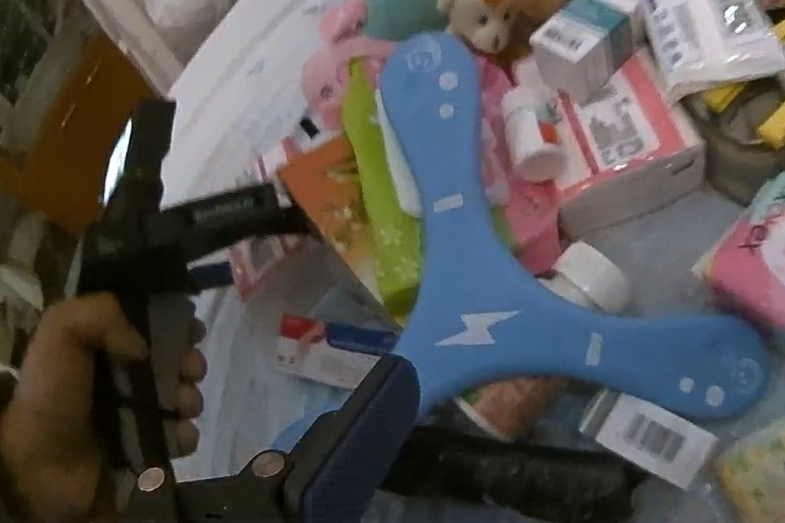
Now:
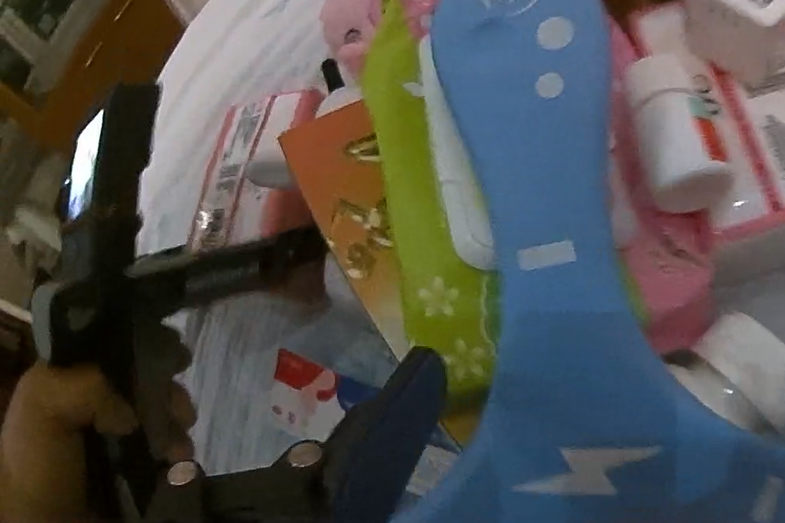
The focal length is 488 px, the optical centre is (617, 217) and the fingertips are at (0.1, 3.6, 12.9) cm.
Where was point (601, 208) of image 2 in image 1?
[477, 176]
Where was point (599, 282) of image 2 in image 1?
[477, 216]
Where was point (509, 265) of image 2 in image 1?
[428, 211]
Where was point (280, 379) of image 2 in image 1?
[284, 335]
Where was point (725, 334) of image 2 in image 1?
[569, 253]
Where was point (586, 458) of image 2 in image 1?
[475, 319]
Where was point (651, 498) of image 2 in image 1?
[516, 345]
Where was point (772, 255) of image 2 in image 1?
[608, 208]
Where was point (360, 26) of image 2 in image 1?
[331, 85]
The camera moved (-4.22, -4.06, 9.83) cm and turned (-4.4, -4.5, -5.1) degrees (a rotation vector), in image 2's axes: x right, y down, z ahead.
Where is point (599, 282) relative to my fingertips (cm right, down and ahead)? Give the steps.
In image 1: (477, 216)
Lens distortion: small
Without the rotation = (477, 216) rotated by (4.4, 4.5, 5.1) degrees = (519, 168)
Parallax in y = 168 − 282 = -114 px
Pixels from centre = 168 − 217 = -49 px
Depth = (focal length × move down − pixels from centre × move ahead) / parallax = (488 × (-4.06) − (-49) × 9.83) / (-114) = (-1981.28 − (-481.67)) / (-114) = -1499.61 / (-114) = 13.2 cm
Right of the camera = (x − centre x) × depth / focal length = (599 − 617) × 13.2 / 488 = -0.5 cm
Down from the camera = (y − centre y) × depth / focal length = (282 − 217) × 13.2 / 488 = 1.8 cm
From the fingertips = (right, down, depth) − fingertips = (-0.5, 1.8, 13.2) − (0.1, 3.6, 12.9) = (-0.6, -1.8, 0.3) cm
Would the fingertips close on that exact spot? maybe
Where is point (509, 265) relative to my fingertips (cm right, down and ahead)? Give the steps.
In image 1: (428, 211)
Lens distortion: small
Without the rotation = (428, 211) rotated by (4.4, 4.5, 5.1) degrees = (473, 159)
Parallax in y = 159 − 265 = -106 px
Pixels from centre = 159 − 217 = -58 px
Depth = (focal length × move down − pixels from centre × move ahead) / parallax = (488 × (-4.06) − (-58) × 9.83) / (-106) = (-1981.28 − (-570.14)) / (-106) = -1411.14 / (-106) = 13.3 cm
Right of the camera = (x − centre x) × depth / focal length = (509 − 617) × 13.3 / 488 = -2.9 cm
Down from the camera = (y − centre y) × depth / focal length = (265 − 217) × 13.3 / 488 = 1.3 cm
From the fingertips = (right, down, depth) − fingertips = (-2.9, 1.3, 13.3) − (0.1, 3.6, 12.9) = (-3.0, -2.3, 0.4) cm
Would the fingertips close on that exact spot? no
